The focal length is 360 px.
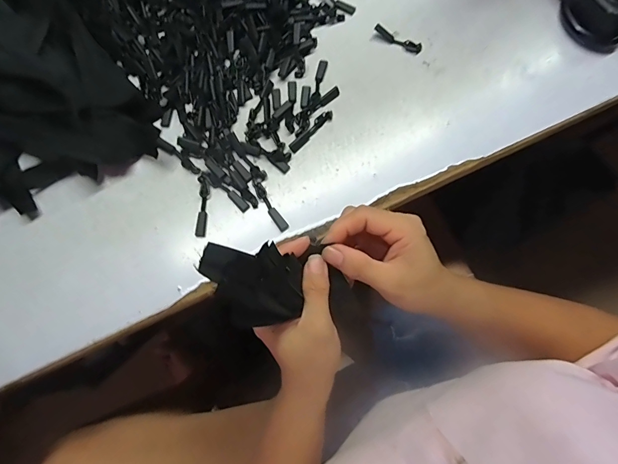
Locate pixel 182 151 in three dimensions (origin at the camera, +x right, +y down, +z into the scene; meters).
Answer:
(-0.129, -0.082, 0.362)

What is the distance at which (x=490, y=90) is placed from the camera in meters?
0.383

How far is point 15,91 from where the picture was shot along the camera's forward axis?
0.355m

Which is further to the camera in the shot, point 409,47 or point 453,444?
point 409,47

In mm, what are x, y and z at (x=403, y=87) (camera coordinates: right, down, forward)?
(99, -152, 384)

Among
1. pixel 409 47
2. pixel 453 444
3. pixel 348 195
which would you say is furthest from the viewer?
pixel 409 47

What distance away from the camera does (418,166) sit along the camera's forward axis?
14.18 inches

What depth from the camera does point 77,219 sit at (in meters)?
0.351

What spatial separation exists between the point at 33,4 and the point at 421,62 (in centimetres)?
41.1

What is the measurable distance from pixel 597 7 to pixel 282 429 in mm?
493

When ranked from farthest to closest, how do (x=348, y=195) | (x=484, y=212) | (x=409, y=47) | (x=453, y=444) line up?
(x=484, y=212) > (x=409, y=47) > (x=348, y=195) > (x=453, y=444)

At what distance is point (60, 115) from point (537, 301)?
0.487 meters

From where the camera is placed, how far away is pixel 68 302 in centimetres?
32.9

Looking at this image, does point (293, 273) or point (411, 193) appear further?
point (411, 193)

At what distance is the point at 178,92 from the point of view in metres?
0.375

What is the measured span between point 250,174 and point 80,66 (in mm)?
229

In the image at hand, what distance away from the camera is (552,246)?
684 millimetres

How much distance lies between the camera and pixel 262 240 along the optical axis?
0.341 meters

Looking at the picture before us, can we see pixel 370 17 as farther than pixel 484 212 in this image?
No

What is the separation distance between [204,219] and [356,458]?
234mm

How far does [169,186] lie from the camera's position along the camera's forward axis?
35.6 cm

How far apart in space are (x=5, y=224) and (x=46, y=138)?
96mm

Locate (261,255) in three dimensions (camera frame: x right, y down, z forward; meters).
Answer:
(-0.031, 0.015, 0.235)
